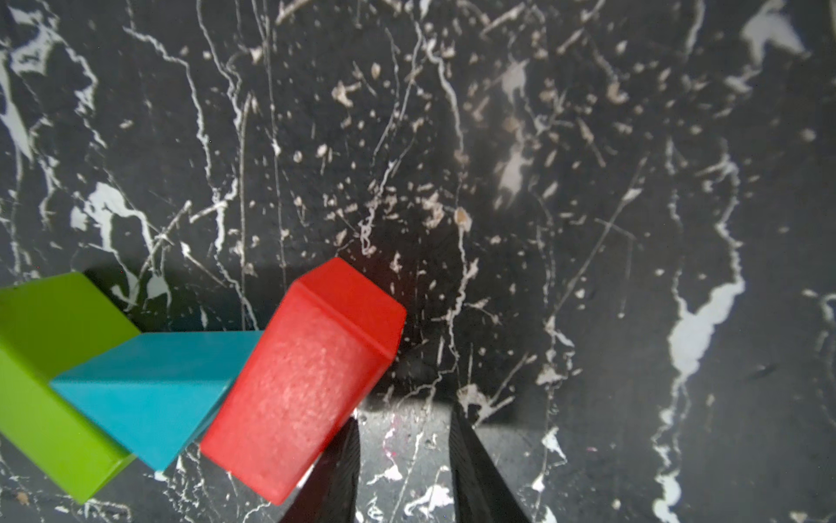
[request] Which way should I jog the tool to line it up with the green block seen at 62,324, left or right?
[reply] left
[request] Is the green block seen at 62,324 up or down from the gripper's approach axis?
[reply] up
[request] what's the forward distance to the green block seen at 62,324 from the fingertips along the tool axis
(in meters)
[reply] 0.013
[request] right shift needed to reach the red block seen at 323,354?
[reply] No
